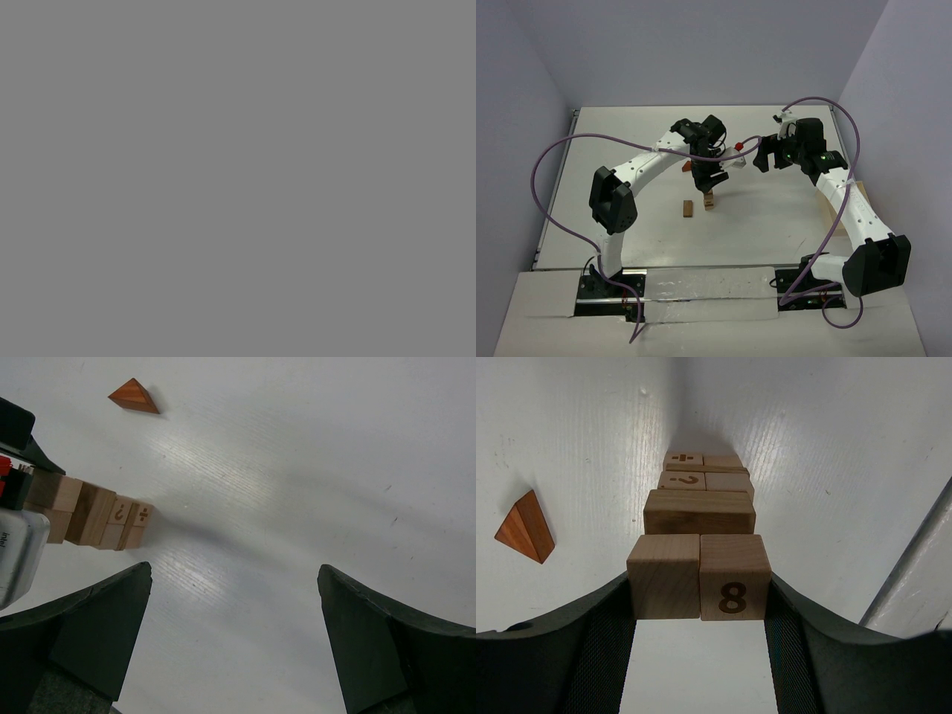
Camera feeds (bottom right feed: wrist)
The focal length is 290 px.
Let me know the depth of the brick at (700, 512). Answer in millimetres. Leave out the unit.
151
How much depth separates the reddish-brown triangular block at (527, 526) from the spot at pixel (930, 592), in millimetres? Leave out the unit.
97
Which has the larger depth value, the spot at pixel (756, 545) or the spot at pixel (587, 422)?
spot at pixel (587, 422)
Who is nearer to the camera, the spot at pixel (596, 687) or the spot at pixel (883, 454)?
spot at pixel (596, 687)
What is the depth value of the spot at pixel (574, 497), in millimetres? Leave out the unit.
253
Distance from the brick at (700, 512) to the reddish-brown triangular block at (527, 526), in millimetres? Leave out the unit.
169
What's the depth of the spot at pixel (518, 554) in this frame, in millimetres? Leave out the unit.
281
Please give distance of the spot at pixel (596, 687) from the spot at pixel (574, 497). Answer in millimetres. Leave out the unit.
200
